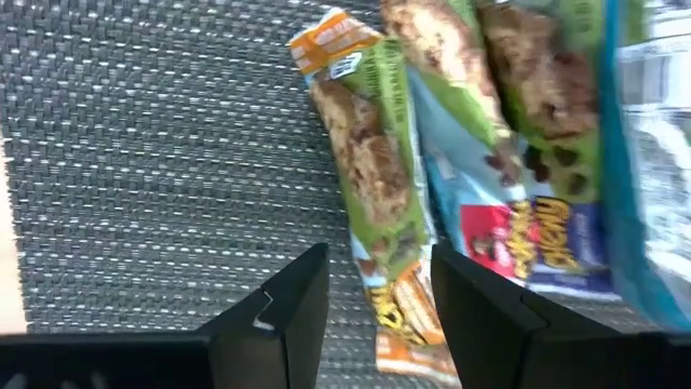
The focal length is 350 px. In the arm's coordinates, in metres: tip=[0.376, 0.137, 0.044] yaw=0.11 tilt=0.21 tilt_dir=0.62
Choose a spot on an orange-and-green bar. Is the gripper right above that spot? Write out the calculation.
Orange-and-green bar: at (371, 178)
Where the gripper would land: (375, 251)
Error right in the picture: about -0.002 m
Error up in the picture: about 0.025 m
Picture right, in the arm's axes = (cos(yaw), sin(yaw)) = (cos(0.11), sin(0.11)) = (0.994, 0.110)
Picture up, in the arm's axes = (-sin(yaw), cos(yaw)) = (-0.110, 0.994)
Move = error right * picture right + error up * picture up = -0.002 * (0.994, 0.110) + 0.025 * (-0.110, 0.994) = (-0.005, 0.025) m
Goal = tip + move = (0.376, 0.137) + (-0.005, 0.025) = (0.371, 0.162) m
Distance to move = sqrt((-0.005)^2 + 0.025^2) = 0.025 m
Lined up (within 0.02 m)? 0.025 >= 0.02, so no
